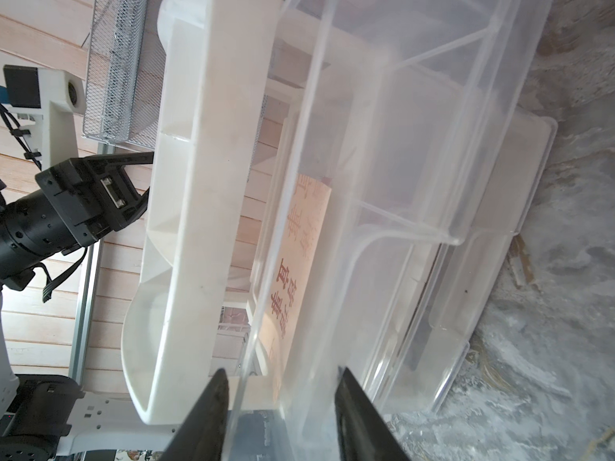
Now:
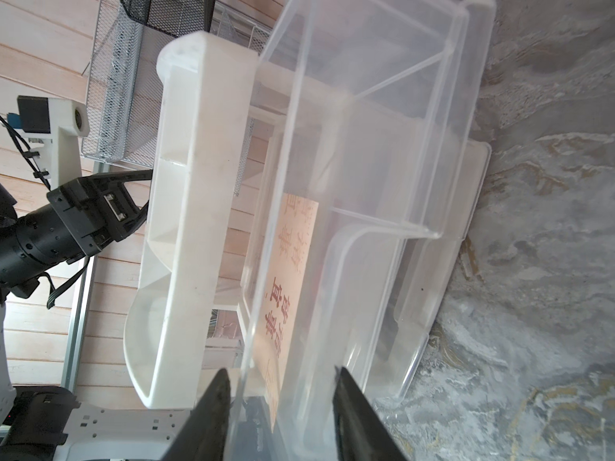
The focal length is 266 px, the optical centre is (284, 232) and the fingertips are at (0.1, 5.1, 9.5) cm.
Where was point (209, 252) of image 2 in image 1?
[217, 243]
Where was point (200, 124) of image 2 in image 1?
[207, 90]
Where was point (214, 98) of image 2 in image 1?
[224, 61]
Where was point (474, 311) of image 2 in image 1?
[526, 327]
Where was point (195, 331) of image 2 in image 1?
[200, 335]
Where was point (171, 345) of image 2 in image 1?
[172, 352]
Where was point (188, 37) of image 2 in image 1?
out of view
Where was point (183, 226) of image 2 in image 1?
[186, 212]
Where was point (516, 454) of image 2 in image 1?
out of view
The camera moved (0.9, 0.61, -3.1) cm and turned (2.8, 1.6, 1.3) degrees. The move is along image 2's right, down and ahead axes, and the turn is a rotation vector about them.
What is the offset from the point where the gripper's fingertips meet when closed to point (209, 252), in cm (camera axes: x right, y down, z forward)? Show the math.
Match in image 1: (217, 243)
Lens distortion: small
With the camera's turn undone = (217, 243) rotated by (-2.8, -1.6, -1.3) degrees = (209, 258)
Disparity in y = 258 - 252 = 6 px, too small to triangulate
Estimated depth ~ 17.5 cm
Right of the camera = (x - centre x) * depth / focal length = (209 - 284) * 17.5 / 266 = -4.9 cm
Down from the camera = (y - centre y) * depth / focal length = (252 - 232) * 17.5 / 266 = 1.3 cm
From the fingertips = (right, down, depth) - fingertips = (-4.9, 1.3, 17.5) - (0.1, 5.1, 9.5) = (-5.0, -3.8, 8.0) cm
Between the fingers? no
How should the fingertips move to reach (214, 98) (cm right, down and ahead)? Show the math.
Match in image 1: (224, 61)
Lens distortion: small
With the camera's turn undone = (224, 61) rotated by (-2.8, -1.6, -1.3) degrees = (214, 79)
Disparity in y = 79 - 98 = -19 px
Pixels from centre = 79 - 232 = -153 px
Depth = (focal length * move down - pixels from centre * move ahead) / disparity = (266 * 0.61 - (-153) * (-3.1)) / (-19) = (162.26 - 474.3) / (-19) = -312.04 / (-19) = 16.4 cm
Right of the camera ~ -4.3 cm
Down from the camera ~ -7.7 cm
From the fingertips = (right, down, depth) - fingertips = (-4.3, -7.7, 16.4) - (0.1, 5.1, 9.5) = (-4.4, -12.8, 6.9) cm
Between the fingers? no
